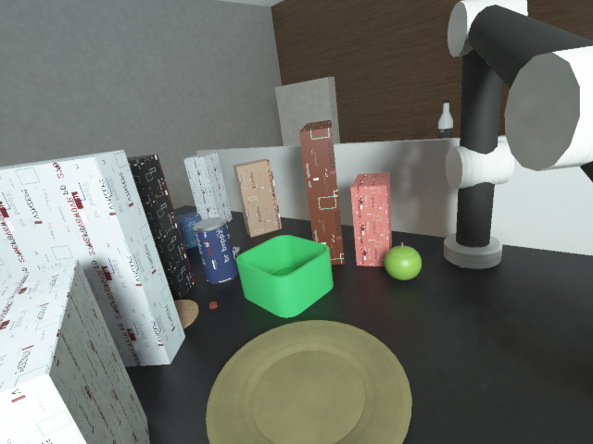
**Question:** Along the viewing direction, how far away is the bin at (x=283, y=262) (metres)?
**Answer:** 0.646

**Question:** Along the viewing direction, how far away is the box at (x=258, y=196) (metres)?
**Answer:** 0.813

**Question:** Along the viewing direction, how far away is the point at (x=309, y=102) (metres)?
**Answer:** 2.615

**Question:** Along the viewing direction, how far away is the can at (x=216, y=250) (metres)?
**Answer:** 0.603

**Question:** Along the viewing direction, how far away is the point at (x=221, y=180) (metres)?
**Answer:** 0.948

**Question:** Along the viewing direction, how far away is the point at (x=529, y=80) (metres)?
**Answer:** 0.204

**Question:** Which of these is closer to the viewer: the point at (x=492, y=190) or the point at (x=21, y=429)?
**Answer:** point at (x=21, y=429)

**Question:** Depth-wise, which is further back, the point at (x=484, y=62) or the point at (x=161, y=252)?
**Answer:** point at (x=161, y=252)

